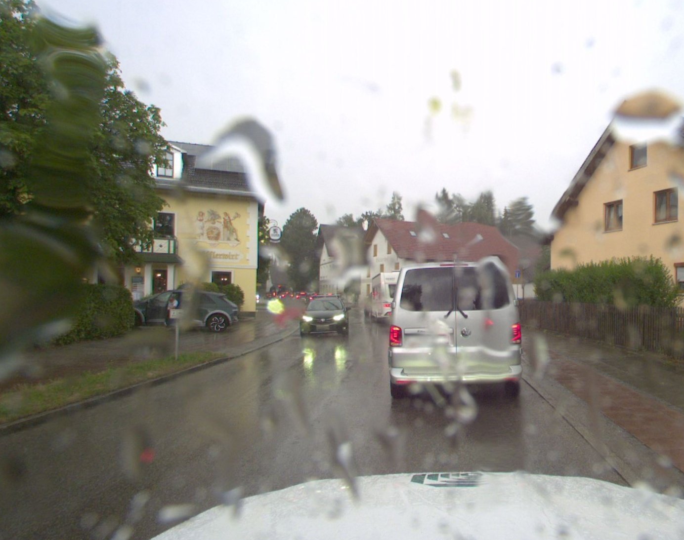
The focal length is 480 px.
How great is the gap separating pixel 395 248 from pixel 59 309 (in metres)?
35.5

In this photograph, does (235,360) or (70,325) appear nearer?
(235,360)

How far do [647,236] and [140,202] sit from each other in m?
16.9

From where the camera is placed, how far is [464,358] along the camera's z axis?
6084 mm

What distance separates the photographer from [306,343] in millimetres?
15702

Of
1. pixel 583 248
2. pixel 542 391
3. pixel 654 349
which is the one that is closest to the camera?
pixel 542 391

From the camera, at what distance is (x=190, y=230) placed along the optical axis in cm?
2778

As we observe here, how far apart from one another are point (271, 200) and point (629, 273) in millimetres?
21811

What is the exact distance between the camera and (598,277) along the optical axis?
12048mm

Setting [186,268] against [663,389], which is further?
[186,268]

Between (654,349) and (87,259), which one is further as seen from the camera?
(87,259)

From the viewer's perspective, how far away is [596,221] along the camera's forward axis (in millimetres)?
18626

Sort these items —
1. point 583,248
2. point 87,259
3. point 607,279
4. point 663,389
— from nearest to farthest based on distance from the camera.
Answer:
point 663,389 < point 607,279 < point 87,259 < point 583,248

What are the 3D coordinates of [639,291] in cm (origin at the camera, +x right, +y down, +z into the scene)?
(676, 47, 980)

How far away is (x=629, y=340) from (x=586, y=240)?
10408 mm

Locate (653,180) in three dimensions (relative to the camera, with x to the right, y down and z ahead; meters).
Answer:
(11.36, -3.29, 15.78)

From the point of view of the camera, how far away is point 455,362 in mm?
6086

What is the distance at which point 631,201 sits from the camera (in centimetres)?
1678

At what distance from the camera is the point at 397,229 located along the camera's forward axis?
5125cm

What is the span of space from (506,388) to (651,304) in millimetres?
6094

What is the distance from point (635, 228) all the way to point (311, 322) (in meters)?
12.8

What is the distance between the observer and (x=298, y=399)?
280 inches

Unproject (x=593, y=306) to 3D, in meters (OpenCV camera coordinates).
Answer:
(6.85, 0.98, 11.98)
